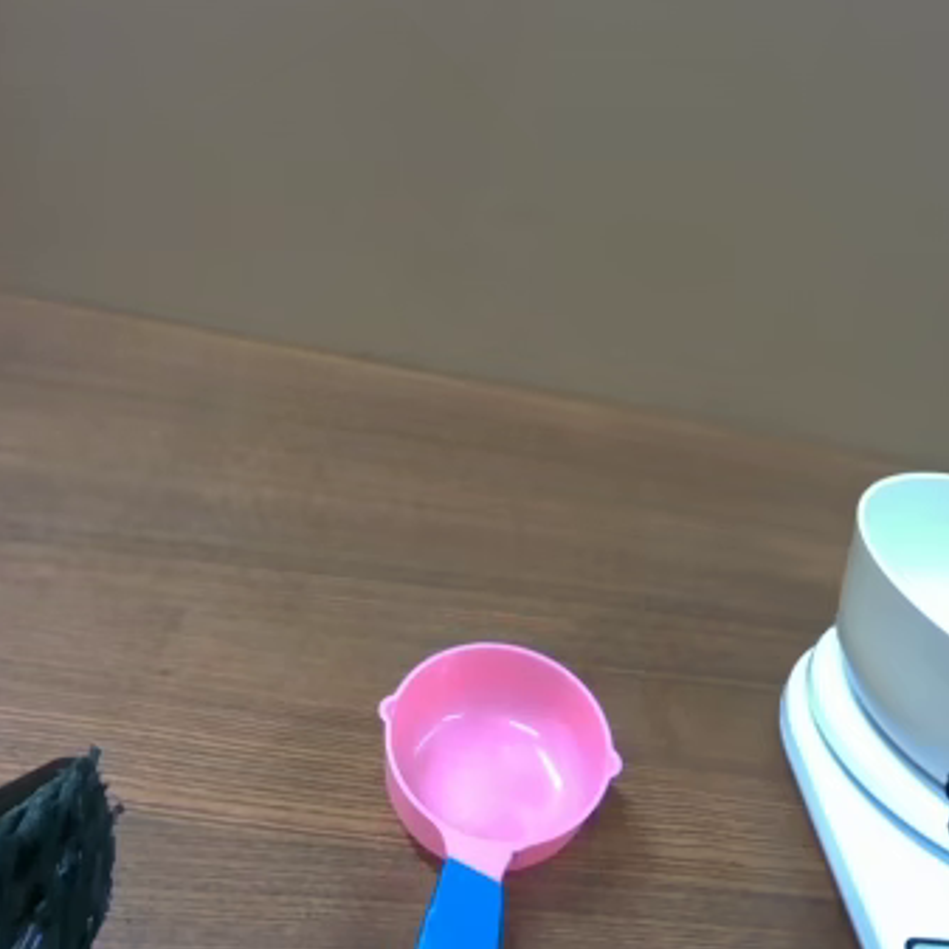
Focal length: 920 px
- Does dragging the white scale @ <877, 806> rightward take it away from the middle of the image?
- Yes
- Which way should the camera turn, left or right, for the white scale @ <877, 806> to leave the frame before whatever is at the centre of the current view does?
- Left
